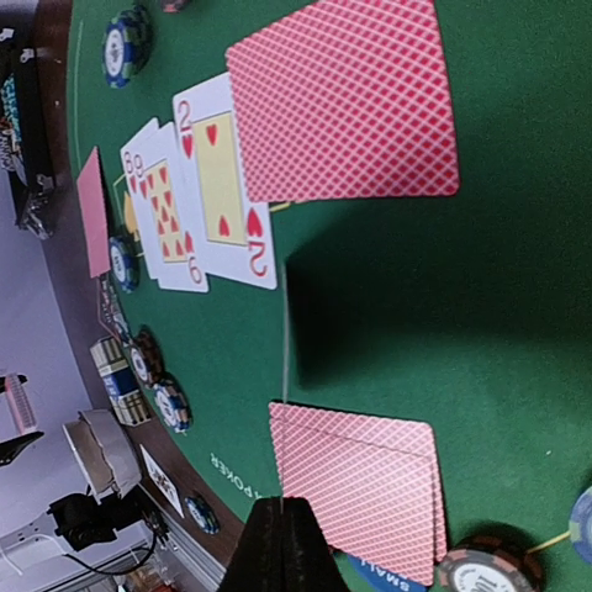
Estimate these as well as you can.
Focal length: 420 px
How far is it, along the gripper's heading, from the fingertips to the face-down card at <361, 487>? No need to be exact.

Looks like 5 centimeters.

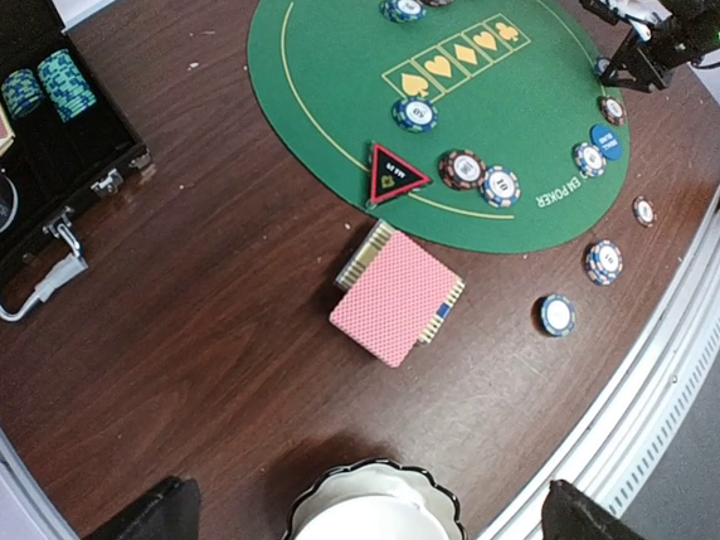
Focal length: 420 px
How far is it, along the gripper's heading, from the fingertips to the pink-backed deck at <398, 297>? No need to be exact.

Looks like 23 centimeters.

